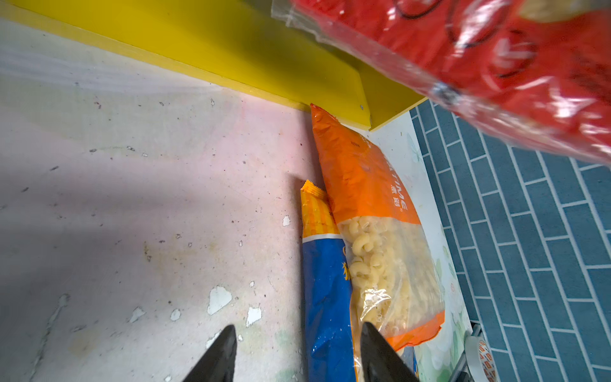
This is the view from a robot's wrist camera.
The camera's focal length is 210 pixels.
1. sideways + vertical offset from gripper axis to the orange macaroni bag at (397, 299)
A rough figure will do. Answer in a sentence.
To line the gripper up with the orange macaroni bag at (397, 299) in its own frame, it should move 104 mm to the right and 86 mm down.
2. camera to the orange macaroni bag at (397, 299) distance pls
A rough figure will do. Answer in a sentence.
The camera is 217 mm from the orange macaroni bag at (397, 299).
